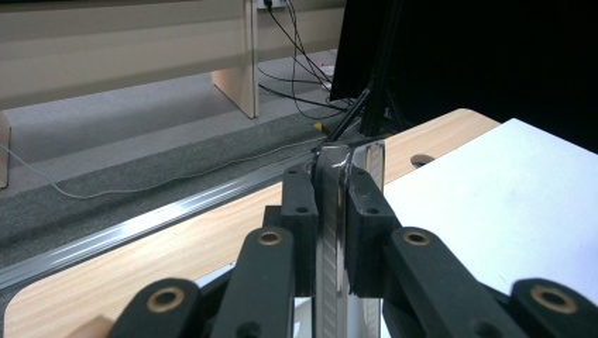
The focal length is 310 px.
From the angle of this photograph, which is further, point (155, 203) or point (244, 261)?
point (155, 203)

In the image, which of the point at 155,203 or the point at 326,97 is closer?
the point at 155,203

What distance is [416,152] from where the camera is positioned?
0.523 m

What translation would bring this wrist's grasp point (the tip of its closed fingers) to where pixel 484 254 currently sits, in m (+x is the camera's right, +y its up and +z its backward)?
(0.200, -0.089, -0.230)

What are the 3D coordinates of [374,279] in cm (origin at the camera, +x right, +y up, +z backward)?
(1.9, -2.8, -7.7)

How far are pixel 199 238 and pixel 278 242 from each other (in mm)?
323

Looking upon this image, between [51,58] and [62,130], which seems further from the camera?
[62,130]

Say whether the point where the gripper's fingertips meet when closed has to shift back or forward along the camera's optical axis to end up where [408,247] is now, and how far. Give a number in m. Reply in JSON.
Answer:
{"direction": "back", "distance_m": 0.048}

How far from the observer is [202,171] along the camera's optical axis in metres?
1.442

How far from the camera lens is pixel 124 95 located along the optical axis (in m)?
1.971

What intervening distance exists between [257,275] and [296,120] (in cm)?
179.2

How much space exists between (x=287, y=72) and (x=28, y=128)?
1.615 metres

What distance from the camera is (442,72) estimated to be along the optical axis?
1.264 m

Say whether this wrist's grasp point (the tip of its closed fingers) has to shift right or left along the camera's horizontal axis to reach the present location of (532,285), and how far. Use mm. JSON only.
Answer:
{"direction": "right", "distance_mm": 33}

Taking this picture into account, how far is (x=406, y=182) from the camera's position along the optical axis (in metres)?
0.431

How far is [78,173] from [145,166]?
0.289m

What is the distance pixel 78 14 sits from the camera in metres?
1.114

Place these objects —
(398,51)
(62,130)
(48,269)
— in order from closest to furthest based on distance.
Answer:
(48,269) < (398,51) < (62,130)

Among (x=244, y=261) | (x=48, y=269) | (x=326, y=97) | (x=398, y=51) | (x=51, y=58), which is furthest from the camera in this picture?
(x=326, y=97)

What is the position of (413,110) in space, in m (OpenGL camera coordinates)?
(0.549, 0.280, -1.453)

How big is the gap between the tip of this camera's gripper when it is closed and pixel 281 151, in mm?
1480

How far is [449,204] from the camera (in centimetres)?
40.1

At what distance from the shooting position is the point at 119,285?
0.312m

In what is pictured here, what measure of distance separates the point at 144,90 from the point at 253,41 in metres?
0.953

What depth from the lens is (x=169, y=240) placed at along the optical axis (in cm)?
35.9

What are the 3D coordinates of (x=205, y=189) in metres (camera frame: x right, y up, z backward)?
(-0.413, -0.089, -1.354)

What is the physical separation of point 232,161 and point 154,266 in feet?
3.931
